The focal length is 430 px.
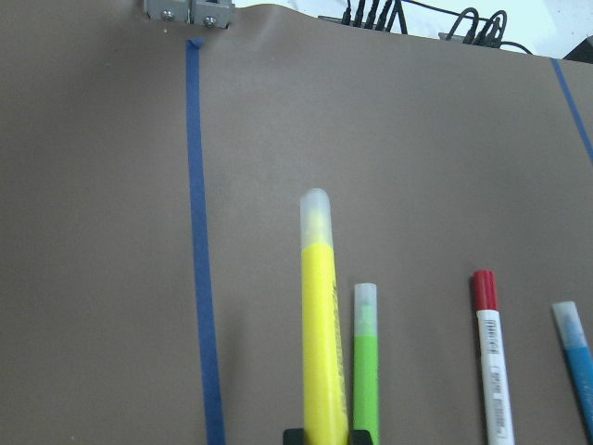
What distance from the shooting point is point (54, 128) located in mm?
285

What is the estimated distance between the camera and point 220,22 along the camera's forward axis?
35.0 cm

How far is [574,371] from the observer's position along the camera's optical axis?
1.066 ft

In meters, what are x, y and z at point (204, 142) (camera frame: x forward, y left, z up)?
(0.314, 0.067, 0.060)

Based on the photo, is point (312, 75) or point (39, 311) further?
point (312, 75)

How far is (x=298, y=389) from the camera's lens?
0.27 metres

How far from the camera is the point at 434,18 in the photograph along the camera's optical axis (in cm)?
60.6

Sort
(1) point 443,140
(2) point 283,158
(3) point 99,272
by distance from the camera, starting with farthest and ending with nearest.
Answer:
(1) point 443,140
(2) point 283,158
(3) point 99,272

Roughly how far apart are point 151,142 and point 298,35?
171 millimetres

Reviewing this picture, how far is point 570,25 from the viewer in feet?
2.33

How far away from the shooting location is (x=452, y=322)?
0.32 metres

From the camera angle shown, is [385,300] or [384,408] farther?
[385,300]

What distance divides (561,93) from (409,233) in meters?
0.28

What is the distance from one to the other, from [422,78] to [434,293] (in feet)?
0.69

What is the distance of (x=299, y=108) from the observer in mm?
351

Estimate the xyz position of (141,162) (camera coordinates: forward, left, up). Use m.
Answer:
(0.293, 0.106, 0.042)

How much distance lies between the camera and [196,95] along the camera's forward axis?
327 millimetres

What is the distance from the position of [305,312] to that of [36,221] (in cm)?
18.5

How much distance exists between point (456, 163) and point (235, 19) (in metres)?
0.23

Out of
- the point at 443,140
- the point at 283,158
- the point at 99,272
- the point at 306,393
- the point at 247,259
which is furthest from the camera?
the point at 443,140

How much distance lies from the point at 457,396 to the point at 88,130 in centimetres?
31.0

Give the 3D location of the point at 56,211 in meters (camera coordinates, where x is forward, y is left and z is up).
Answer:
(0.265, 0.148, 0.008)

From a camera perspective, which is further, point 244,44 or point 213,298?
point 244,44
